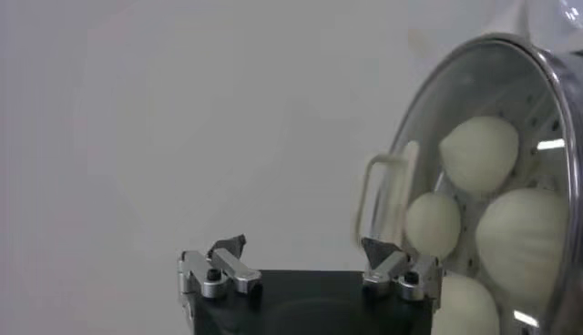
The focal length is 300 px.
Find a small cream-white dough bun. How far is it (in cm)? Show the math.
Location: (478, 147)
Edges: (452, 181), (509, 124)
Apparent size = sqrt((509 - 452)^2 + (181 - 124)^2) = 81 px
Real size ≈ 7.3 cm
Distance from the camera = focal length * real size / apparent size = 300 * 7.3 / 81 = 27.0 cm
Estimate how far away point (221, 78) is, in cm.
57.0
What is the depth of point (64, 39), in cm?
54.5
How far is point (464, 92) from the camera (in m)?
0.304
